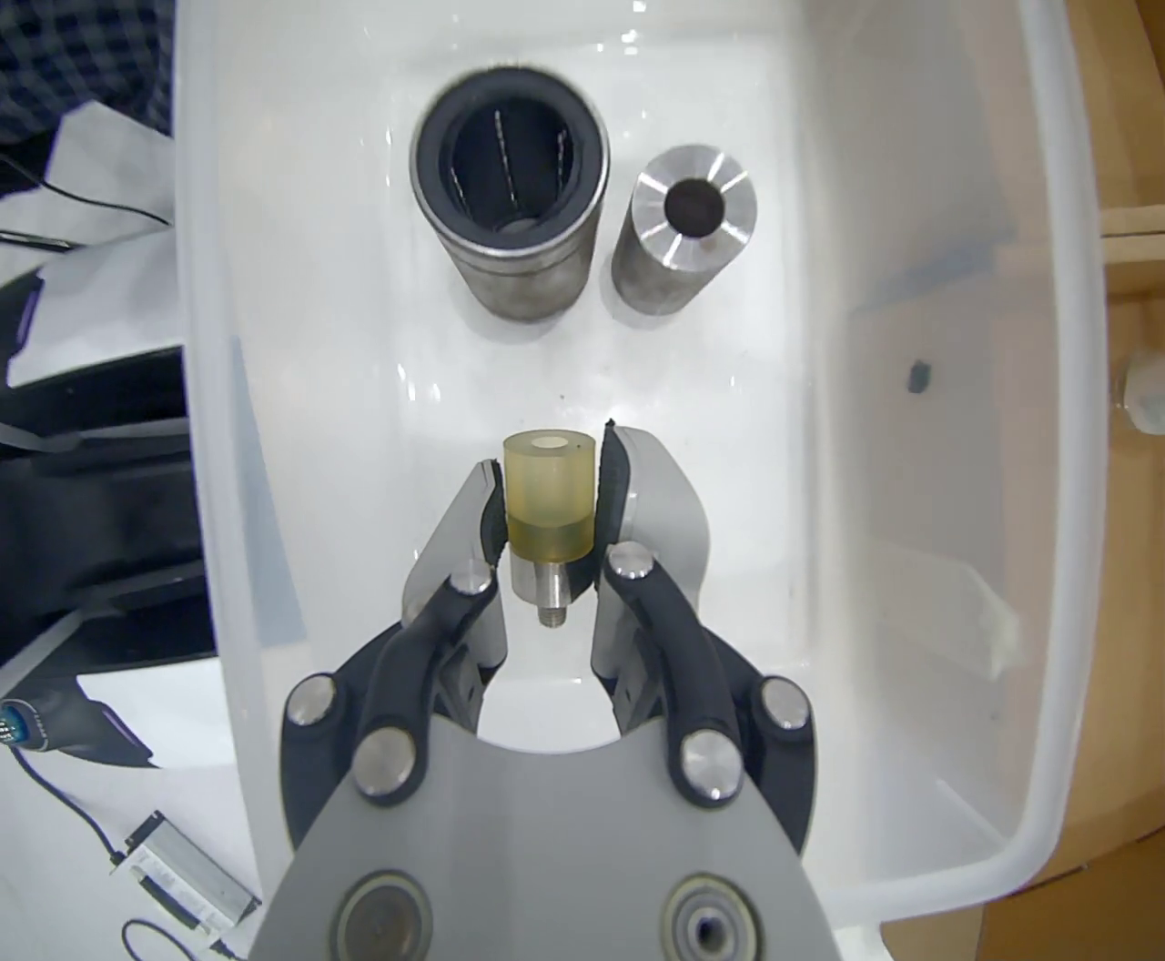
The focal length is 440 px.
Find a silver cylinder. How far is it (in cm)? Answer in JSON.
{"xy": [682, 233], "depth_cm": 13.2}
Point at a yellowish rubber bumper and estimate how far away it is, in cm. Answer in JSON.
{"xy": [549, 492], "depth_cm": 10.4}
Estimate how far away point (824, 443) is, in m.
0.18
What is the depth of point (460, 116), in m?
0.11
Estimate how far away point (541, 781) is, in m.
0.06
